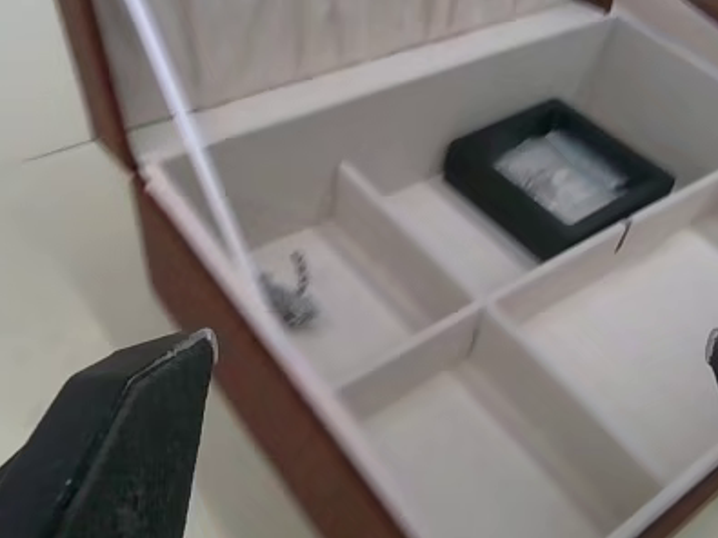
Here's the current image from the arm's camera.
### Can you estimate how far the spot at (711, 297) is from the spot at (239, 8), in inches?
roughly 7.9 in

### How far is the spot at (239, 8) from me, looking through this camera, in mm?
roughly 233 mm

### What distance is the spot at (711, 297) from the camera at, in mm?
roughly 269 mm

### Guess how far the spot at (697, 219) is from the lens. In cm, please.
roughly 29.1 cm

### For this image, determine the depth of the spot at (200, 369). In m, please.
roughly 0.096 m

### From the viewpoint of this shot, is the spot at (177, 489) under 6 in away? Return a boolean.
true

